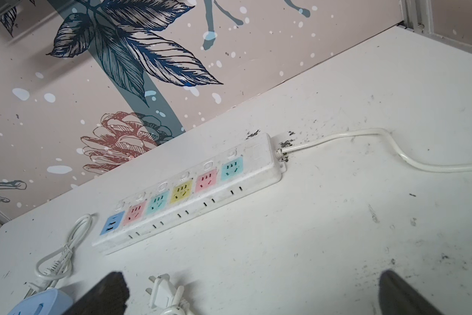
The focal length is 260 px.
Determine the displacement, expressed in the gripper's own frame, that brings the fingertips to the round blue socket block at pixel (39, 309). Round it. left 10 inches; down 9 inches; forward 5 inches
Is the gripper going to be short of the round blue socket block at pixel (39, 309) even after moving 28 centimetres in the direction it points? no
